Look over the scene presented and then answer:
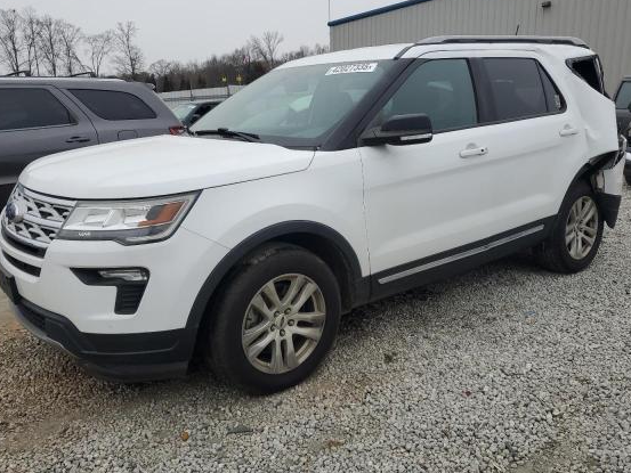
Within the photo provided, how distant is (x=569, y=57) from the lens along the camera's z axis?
15.3ft

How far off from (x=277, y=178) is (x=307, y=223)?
0.91ft

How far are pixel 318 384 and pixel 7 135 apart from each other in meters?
4.44

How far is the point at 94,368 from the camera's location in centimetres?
262

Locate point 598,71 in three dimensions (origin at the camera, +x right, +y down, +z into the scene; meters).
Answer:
(2.41, -1.41, 4.87)

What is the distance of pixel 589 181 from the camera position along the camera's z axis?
15.7ft

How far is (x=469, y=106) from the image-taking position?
3.81 m

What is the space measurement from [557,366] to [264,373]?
169 centimetres

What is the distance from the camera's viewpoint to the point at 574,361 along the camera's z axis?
332 centimetres

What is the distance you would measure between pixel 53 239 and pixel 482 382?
7.56ft

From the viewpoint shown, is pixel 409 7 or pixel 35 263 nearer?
pixel 35 263

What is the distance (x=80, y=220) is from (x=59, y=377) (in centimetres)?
117

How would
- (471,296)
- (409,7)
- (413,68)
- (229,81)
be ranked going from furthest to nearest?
1. (229,81)
2. (409,7)
3. (471,296)
4. (413,68)

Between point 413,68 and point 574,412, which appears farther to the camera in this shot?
point 413,68

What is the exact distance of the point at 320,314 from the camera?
3.07 meters

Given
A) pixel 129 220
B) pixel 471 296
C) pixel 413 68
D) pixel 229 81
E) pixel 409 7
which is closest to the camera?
pixel 129 220

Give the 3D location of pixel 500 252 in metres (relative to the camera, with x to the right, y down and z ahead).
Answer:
(1.32, 0.11, 4.08)

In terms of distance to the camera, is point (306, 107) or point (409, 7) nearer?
point (306, 107)

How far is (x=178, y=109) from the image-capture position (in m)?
14.3

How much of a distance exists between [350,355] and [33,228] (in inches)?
74.2

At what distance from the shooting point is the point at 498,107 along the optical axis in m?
3.96

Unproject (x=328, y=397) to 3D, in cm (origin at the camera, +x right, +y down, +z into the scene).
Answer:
(7, 85, 301)

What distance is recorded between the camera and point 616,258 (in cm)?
521
